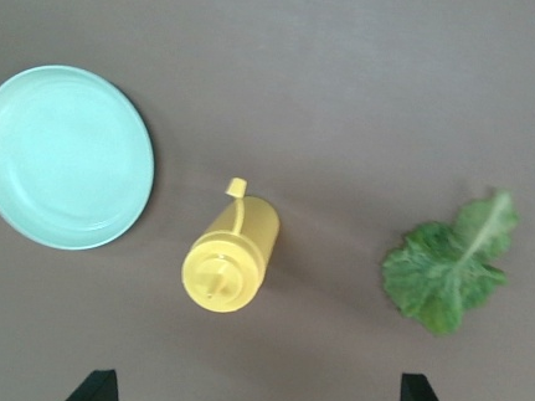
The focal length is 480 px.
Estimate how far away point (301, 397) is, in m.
0.578
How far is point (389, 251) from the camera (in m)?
0.528
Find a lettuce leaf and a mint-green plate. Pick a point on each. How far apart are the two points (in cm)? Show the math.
Lettuce leaf: at (448, 268), depth ≈ 51.0 cm
Mint-green plate: at (63, 157), depth ≈ 53.1 cm
Difference in the image plane ≈ 43.7 cm
Depth difference = 53.1 - 51.0 = 2.1 cm
Straight-line distance = √(difference in the image plane² + depth difference²) = √(43.7² + 2.1²) = 43.8 cm
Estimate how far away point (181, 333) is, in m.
0.574
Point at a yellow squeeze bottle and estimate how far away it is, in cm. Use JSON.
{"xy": [229, 265], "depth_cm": 36.5}
